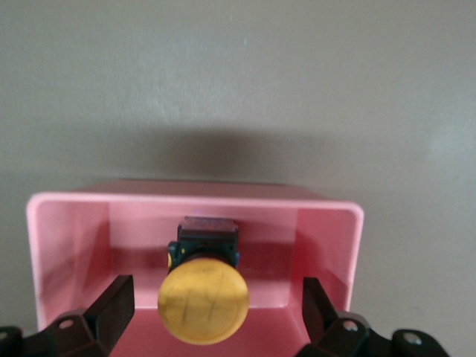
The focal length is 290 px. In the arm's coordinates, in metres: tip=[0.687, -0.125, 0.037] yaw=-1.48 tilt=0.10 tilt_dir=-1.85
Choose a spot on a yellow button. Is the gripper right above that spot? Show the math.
Yellow button: pixel (204, 297)
Spot straight below the gripper: (220, 284)
Gap right in the picture ≈ -0.008 m
Gap up in the picture ≈ 0.020 m, ignoring height (the point only appears below the landing spot because of the viewpoint)
Picture right, in the arm's axes = (cos(yaw), sin(yaw)) = (cos(-1.48), sin(-1.48)) = (0.091, -0.996)
Picture up, in the arm's axes = (-sin(yaw), cos(yaw)) = (0.996, 0.091)
Move = gap right × picture right + gap up × picture up = -0.008 × (0.091, -0.996) + 0.020 × (0.996, 0.091) = (0.019, 0.010) m
Goal = tip + move = (0.687, -0.125) + (0.019, 0.010) = (0.706, -0.115) m
Length of the move = √(0.019² + 0.010²) = 0.021 m
Lined up (within 0.02 m)? 0.021 ≥ 0.02, so no
